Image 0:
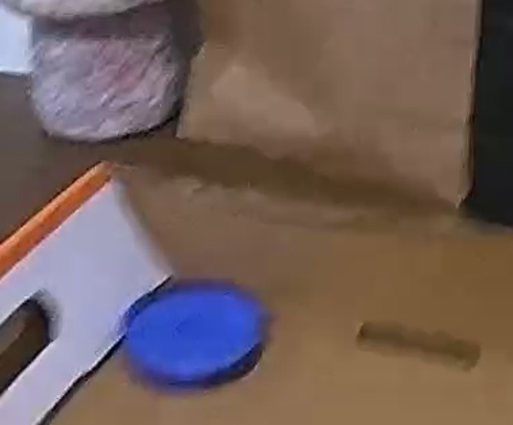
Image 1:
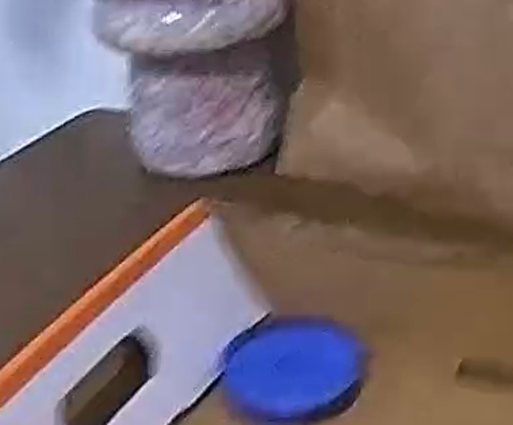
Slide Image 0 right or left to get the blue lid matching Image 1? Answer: Right.
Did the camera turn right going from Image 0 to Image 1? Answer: No.
